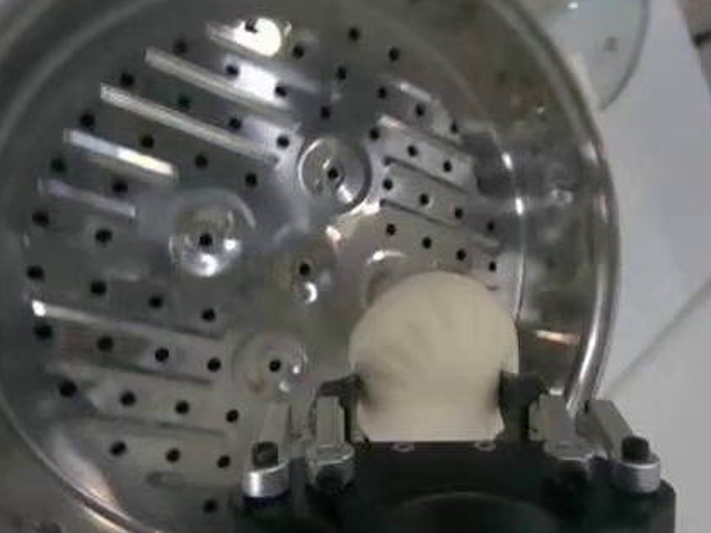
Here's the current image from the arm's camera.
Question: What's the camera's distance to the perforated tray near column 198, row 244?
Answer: Approximately 27 cm

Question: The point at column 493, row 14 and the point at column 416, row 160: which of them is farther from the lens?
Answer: The point at column 416, row 160

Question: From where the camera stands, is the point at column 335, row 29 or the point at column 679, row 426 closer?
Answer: The point at column 335, row 29

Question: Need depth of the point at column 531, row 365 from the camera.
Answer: Approximately 32 cm

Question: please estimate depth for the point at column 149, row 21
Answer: Approximately 25 cm

